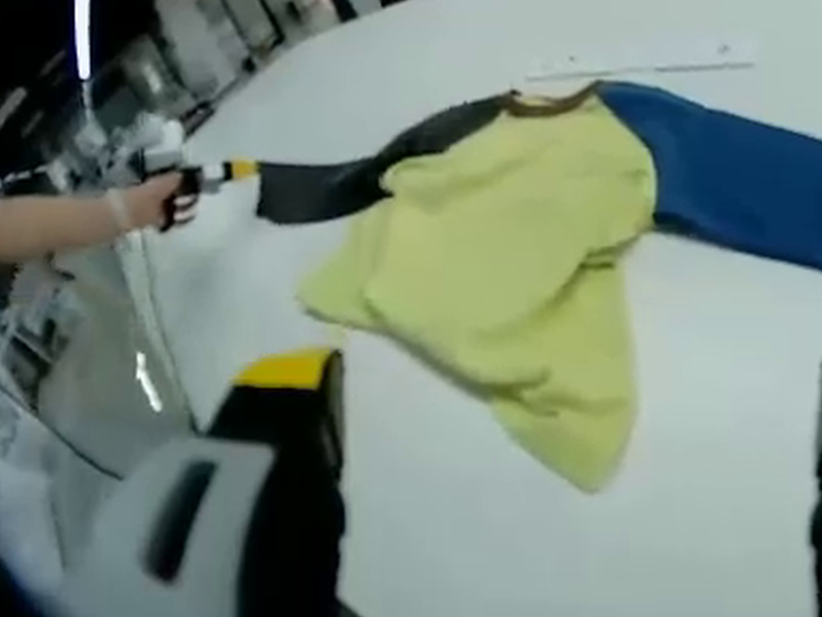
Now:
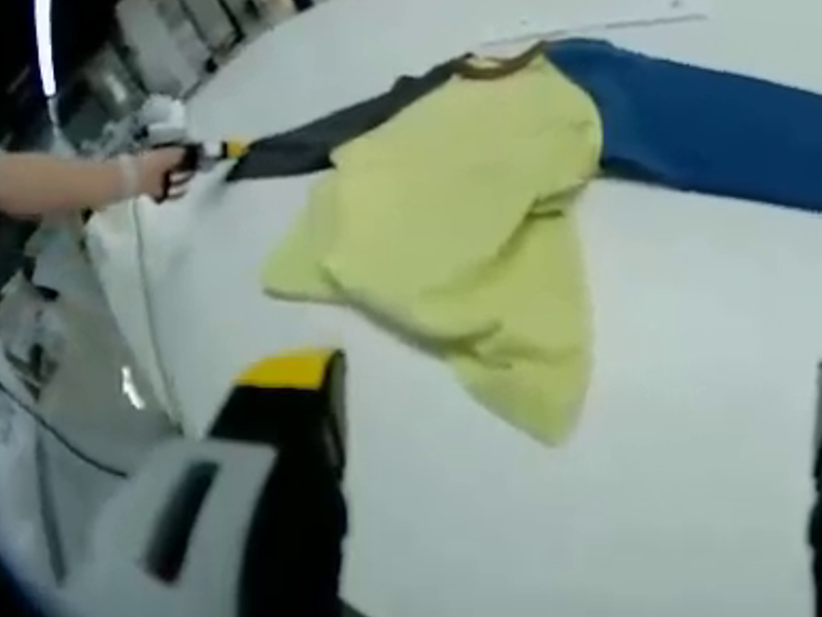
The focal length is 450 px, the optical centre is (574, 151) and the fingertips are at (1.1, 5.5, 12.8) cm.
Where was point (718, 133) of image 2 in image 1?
[769, 192]
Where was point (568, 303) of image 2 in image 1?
[616, 358]
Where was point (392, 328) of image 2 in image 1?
[437, 367]
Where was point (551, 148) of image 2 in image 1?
[604, 197]
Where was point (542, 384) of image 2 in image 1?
[587, 434]
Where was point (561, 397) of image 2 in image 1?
[604, 447]
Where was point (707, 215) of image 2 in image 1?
[755, 276]
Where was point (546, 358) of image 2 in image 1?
[592, 409]
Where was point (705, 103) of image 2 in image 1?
[757, 160]
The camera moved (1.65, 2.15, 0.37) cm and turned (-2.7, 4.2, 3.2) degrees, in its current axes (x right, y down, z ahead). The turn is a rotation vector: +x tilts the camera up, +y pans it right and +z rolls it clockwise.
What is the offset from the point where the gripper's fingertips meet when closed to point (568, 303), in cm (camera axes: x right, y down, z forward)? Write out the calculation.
Same point in image 1: (616, 358)
Lens distortion: too large to triangulate
Estimated depth ≈ 25.2 cm
Right of the camera ≈ -0.4 cm
Down from the camera ≈ 8.8 cm
Offset = (right, down, depth) − fingertips = (-0.4, 8.8, 25.2) − (1.1, 5.5, 12.8) = (-1.5, 3.3, 12.4) cm
Would closing now pinch that exact spot? no
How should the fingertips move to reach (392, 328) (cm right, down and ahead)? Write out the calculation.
Same point in image 1: (437, 367)
Lens distortion: too large to triangulate
Estimated depth ≈ 27.8 cm
Right of the camera ≈ -12.7 cm
Down from the camera ≈ 12.3 cm
Offset = (right, down, depth) − fingertips = (-12.7, 12.3, 27.8) − (1.1, 5.5, 12.8) = (-13.8, 6.8, 15.0) cm
Would closing now pinch that exact spot? no
